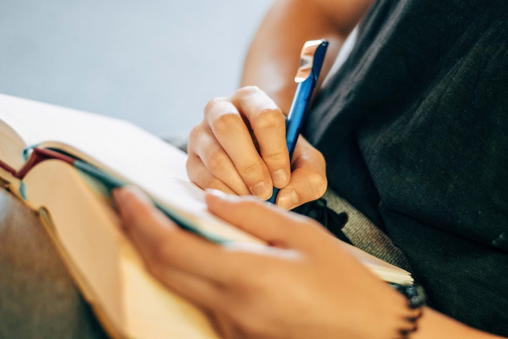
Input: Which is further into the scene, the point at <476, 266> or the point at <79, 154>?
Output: The point at <476, 266>
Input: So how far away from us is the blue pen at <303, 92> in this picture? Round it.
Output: 27 centimetres
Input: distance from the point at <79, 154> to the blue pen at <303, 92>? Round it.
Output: 15 centimetres
